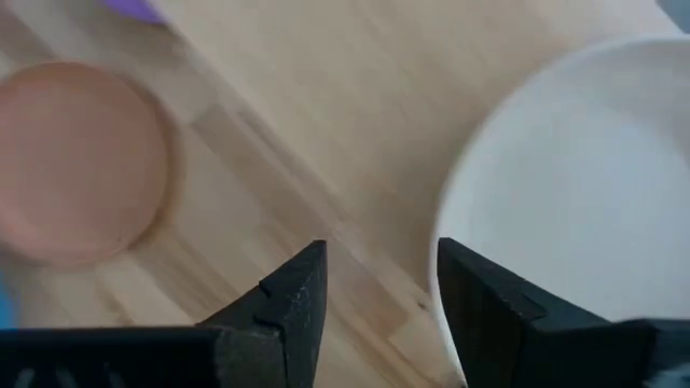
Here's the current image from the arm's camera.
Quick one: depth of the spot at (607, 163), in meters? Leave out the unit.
0.187

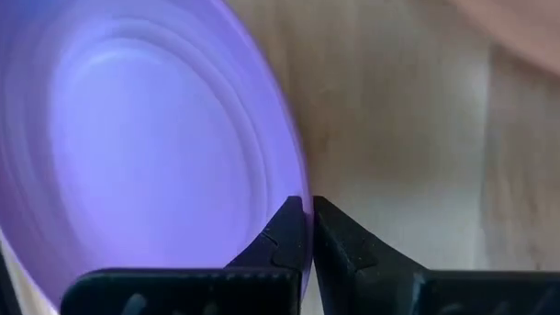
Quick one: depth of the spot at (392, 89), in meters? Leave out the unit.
0.115

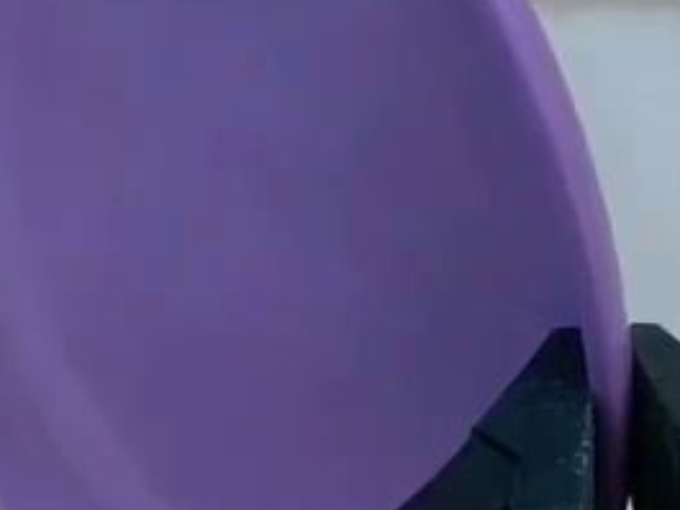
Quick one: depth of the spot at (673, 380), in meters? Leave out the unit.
0.082

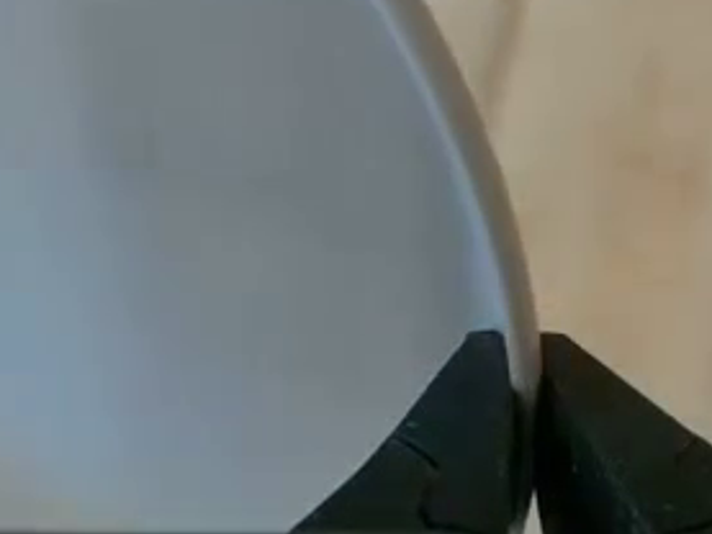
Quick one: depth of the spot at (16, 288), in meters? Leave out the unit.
0.153

